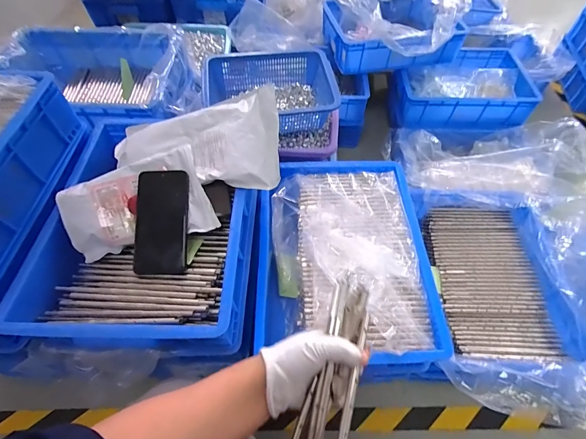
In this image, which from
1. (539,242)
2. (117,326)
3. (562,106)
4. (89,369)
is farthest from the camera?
(562,106)

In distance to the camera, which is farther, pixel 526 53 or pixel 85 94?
pixel 526 53

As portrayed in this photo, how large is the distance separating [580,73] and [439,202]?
1010 millimetres

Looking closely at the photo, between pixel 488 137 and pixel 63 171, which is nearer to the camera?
pixel 63 171

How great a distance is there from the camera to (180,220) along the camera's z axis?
0.507m

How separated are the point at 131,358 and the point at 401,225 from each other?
51.9cm

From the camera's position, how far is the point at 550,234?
695mm

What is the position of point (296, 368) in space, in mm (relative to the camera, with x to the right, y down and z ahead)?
(3, 149, 316)

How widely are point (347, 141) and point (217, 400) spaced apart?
982 mm

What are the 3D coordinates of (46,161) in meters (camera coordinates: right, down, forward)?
(-0.403, -0.095, 0.517)

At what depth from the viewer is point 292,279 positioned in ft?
2.055

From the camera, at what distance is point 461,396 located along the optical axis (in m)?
0.708

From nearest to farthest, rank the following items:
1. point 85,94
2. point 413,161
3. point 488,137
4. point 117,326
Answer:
point 117,326 → point 85,94 → point 413,161 → point 488,137

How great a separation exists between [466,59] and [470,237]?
762 millimetres

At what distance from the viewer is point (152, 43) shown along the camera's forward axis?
810 millimetres

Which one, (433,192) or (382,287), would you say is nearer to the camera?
(382,287)

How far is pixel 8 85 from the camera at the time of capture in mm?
468

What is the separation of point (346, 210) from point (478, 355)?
0.375 meters

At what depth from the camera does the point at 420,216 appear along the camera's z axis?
0.815 meters

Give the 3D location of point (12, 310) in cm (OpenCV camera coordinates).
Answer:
(-36.7, 11.9, 41.4)

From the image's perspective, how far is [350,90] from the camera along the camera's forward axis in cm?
120.5

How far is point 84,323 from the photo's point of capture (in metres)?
0.430

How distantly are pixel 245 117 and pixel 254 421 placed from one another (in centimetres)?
43.9
